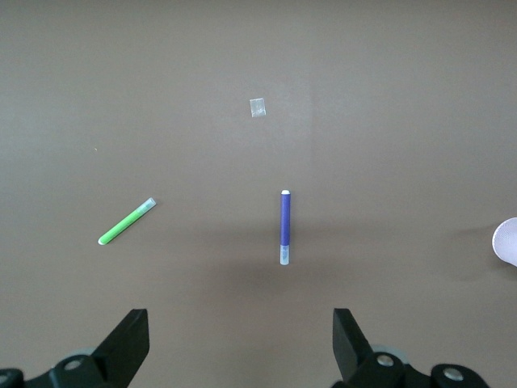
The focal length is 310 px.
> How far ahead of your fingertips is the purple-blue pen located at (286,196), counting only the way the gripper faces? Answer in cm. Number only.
38.6
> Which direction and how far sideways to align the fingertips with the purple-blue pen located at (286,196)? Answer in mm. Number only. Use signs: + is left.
-54
